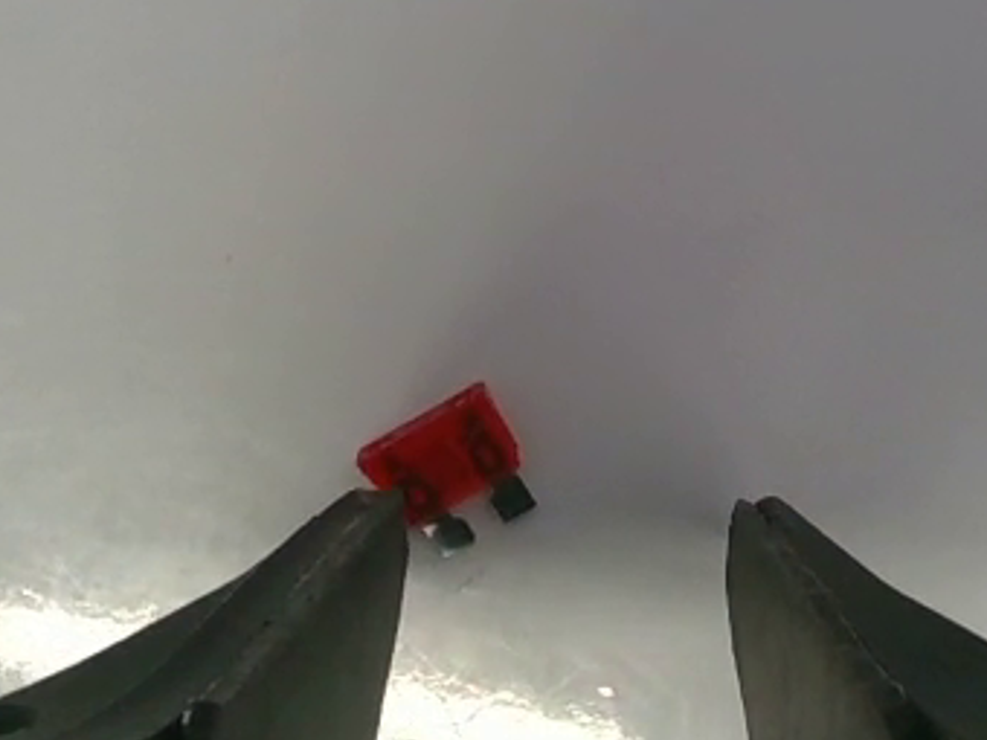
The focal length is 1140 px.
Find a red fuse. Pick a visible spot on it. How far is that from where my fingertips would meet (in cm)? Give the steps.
Where the fingertips would meet: at (542, 520), depth: about 14.9 cm
Red fuse: at (451, 454), depth: about 14.9 cm
Forward = object depth - fingertip depth = 14.9 - 14.9 = 0.0 cm
Right of the fingertips: about -1.2 cm
Down from the fingertips: about -0.9 cm
Total distance = sqrt(forward^2 + right^2 + down^2) = sqrt(0.0^2 + (-1.2)^2 + (-0.9)^2) = 1.5 cm
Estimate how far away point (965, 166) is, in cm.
14.5
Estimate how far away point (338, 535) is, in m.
0.123
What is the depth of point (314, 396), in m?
0.146
